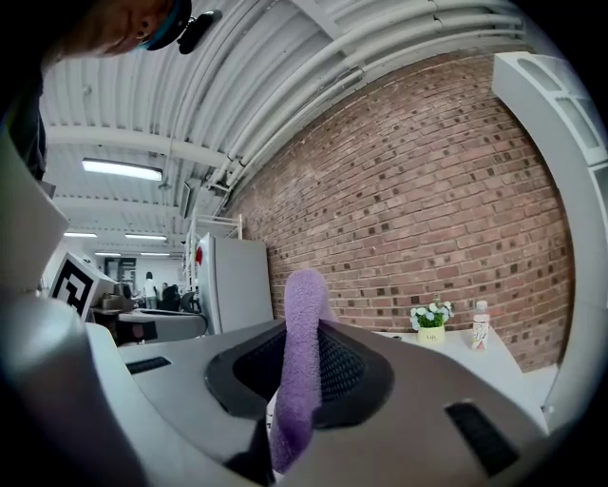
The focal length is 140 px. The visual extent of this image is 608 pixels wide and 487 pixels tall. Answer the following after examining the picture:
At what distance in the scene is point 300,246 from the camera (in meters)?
1.150

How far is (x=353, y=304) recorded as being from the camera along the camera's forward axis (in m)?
0.828

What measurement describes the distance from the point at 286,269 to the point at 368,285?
0.712 meters

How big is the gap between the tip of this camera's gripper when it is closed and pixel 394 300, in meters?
0.786

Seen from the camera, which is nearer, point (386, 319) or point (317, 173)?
point (386, 319)

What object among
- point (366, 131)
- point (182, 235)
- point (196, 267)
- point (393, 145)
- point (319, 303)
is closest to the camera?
point (319, 303)

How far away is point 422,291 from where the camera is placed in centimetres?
58.1

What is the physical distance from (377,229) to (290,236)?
724 millimetres

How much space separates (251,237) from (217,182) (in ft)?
3.356

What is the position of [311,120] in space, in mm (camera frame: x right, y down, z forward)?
(73, -1246, 1124)

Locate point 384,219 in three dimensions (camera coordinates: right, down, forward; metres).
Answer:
(0.452, -0.162, 0.733)

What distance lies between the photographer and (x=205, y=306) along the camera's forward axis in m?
0.967

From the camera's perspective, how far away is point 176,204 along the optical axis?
2474mm

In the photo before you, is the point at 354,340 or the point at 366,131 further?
the point at 366,131

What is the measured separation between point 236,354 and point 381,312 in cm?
86.8

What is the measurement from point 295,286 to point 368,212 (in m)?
0.831

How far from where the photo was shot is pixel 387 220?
722mm

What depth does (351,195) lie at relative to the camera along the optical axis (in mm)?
873

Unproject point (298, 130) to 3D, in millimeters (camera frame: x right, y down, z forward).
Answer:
(-50, -1207, 1233)

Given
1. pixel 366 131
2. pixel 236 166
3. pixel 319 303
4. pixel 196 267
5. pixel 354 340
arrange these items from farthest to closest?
1. pixel 236 166
2. pixel 196 267
3. pixel 366 131
4. pixel 319 303
5. pixel 354 340

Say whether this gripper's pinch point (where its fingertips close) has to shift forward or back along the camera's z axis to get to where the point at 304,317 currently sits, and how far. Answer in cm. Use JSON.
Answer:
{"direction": "back", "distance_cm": 1.7}

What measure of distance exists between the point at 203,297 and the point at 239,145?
4.929 feet

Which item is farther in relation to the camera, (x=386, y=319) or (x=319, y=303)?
(x=386, y=319)

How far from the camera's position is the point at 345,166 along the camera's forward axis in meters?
0.902

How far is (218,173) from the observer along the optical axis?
5.179 ft

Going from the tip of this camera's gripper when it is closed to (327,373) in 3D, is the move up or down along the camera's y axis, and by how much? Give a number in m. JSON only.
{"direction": "down", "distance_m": 0.029}

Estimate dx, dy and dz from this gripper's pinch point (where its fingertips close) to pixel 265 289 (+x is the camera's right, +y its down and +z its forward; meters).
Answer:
(-0.342, 0.328, 1.155)
